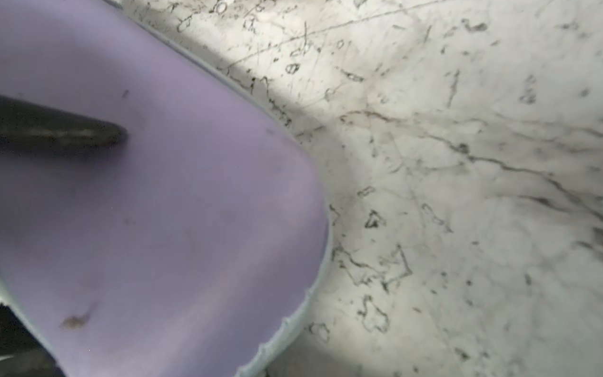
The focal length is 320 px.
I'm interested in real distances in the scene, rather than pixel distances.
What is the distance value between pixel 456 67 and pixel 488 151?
0.092 ft

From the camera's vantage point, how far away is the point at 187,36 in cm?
14.5

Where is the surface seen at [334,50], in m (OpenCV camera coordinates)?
(0.011, -0.048, 0.125)

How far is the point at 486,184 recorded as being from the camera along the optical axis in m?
0.102

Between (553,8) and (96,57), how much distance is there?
0.142 m

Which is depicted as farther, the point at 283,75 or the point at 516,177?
the point at 283,75

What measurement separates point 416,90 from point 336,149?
3.1cm

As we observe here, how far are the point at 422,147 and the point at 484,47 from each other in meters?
0.035

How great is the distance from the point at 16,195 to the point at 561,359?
0.465 ft

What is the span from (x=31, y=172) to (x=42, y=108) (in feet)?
0.056

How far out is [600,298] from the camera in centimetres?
9.0

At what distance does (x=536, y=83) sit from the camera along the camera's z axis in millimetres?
107

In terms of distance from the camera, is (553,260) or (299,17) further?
(299,17)

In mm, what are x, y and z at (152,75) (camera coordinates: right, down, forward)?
(-47, -33, 95)

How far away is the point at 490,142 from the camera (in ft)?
0.345

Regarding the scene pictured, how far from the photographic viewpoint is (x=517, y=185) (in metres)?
0.101

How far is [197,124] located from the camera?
0.289 ft

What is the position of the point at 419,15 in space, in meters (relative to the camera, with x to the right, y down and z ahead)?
(0.039, -0.056, 0.121)

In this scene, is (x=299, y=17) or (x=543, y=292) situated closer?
(x=543, y=292)

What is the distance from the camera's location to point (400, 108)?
114 millimetres

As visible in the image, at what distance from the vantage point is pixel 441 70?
0.114 m
